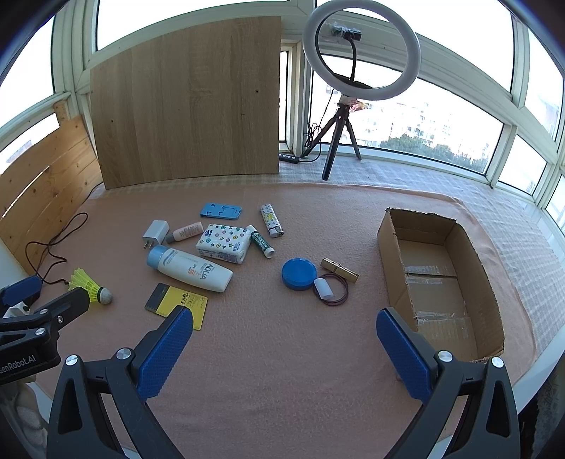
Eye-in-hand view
So how far away from us is point (259,245) in this picture (cm)? Digits only.
Answer:
34.0
So how far away from us is point (399,392) in this picture (cm)? Digits only.
Answer:
19.3
So how far away from us is point (177,155) in this picture (cm)? Digits only.
Answer:
47.3
So how far away from us is point (395,329) in this picture (cm)? Digits only.
Answer:
8.2
So how far away from us is point (209,180) in this picture (cm)? Digits only.
Answer:
49.9
So how far away from us is point (400,157) in this picture (cm)? Digits only.
Answer:
61.4
